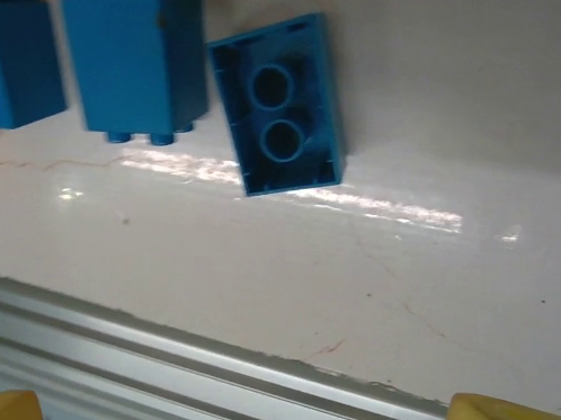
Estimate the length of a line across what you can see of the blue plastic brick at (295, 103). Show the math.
True size ~ 3.3 cm
Edge pixels: (225, 115), (335, 97)
Size in the image = sqrt((335 - 225)**2 + (115 - 97)**2) = 111 px
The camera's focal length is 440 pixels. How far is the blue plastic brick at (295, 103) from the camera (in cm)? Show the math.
Distance from the camera = focal length * true size / size in the image = 440 * 3.3 / 111 = 13.1 cm
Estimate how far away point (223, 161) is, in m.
0.168
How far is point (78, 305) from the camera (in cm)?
23.7
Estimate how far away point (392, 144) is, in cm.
14.6
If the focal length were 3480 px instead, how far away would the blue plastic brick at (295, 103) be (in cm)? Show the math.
Distance from the camera = focal length * true size / size in the image = 3480 * 3.3 / 111 = 103.5 cm
